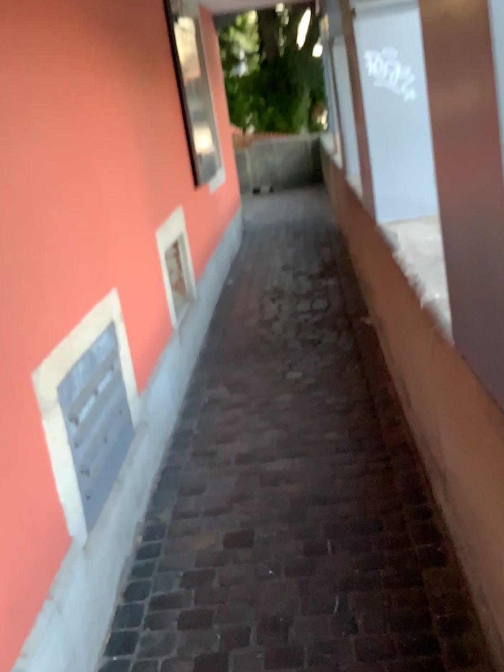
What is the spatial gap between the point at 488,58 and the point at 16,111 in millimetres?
1251

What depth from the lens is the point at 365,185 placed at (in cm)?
337

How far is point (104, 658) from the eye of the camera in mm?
1996

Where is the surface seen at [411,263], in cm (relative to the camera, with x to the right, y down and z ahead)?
(60, -27, 282)

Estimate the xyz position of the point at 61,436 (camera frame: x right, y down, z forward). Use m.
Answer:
(-0.49, 0.26, 1.98)

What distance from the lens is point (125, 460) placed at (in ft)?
8.50

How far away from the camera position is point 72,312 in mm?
2205

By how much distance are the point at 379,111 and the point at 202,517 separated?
6.26 feet

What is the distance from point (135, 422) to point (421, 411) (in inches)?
40.8

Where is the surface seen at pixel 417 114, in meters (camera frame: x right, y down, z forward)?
(0.72, -0.95, 3.20)

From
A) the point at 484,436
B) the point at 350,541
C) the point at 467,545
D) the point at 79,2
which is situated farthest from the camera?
the point at 79,2

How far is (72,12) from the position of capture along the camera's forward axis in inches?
100

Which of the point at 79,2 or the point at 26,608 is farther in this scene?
the point at 79,2

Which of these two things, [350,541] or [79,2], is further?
[79,2]

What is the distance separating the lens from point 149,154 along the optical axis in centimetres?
358

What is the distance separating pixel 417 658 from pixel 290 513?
2.45ft

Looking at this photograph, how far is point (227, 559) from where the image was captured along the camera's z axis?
7.57ft

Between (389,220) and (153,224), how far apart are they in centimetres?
107

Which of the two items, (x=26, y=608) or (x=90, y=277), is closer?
(x=26, y=608)

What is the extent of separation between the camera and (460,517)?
2.03 m

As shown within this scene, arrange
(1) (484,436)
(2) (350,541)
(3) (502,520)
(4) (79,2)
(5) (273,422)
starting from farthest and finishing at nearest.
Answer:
1. (5) (273,422)
2. (4) (79,2)
3. (2) (350,541)
4. (1) (484,436)
5. (3) (502,520)

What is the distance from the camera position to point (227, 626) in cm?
203

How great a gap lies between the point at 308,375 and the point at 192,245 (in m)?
1.48
